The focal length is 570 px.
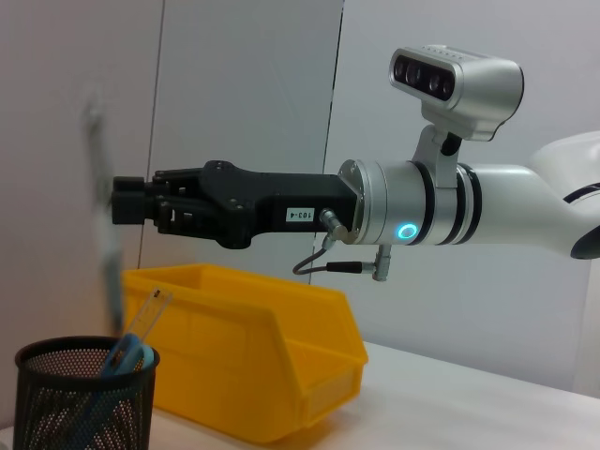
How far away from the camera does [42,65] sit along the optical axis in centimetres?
45.4

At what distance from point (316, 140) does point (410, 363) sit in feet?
1.172

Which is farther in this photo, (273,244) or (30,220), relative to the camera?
(273,244)

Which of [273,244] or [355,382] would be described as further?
[273,244]

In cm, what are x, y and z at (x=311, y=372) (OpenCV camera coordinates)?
(1.8, 14.5, 57.3)

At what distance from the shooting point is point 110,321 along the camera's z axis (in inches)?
21.65

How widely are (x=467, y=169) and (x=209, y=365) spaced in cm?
26.8

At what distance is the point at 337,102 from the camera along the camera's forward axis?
904mm

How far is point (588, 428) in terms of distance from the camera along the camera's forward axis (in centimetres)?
60.9

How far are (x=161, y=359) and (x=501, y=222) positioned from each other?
31.7 centimetres

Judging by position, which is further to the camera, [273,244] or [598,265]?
[598,265]

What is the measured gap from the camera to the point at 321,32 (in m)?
0.846

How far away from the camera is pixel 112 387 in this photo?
31.8 cm

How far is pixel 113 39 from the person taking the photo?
512mm

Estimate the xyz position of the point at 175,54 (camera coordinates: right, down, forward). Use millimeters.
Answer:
(-119, -175, 582)

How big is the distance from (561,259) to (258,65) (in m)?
0.474

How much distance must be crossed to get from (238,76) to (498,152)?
0.379m

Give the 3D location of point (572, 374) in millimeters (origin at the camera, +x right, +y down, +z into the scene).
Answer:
(369, 195, 765)

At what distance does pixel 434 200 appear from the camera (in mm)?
384

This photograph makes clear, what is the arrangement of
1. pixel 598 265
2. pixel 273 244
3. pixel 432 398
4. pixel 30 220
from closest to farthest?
pixel 30 220 → pixel 432 398 → pixel 273 244 → pixel 598 265

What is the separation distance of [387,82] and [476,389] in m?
0.458

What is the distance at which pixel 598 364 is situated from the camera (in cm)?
95.0

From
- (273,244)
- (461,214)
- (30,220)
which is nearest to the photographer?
(461,214)
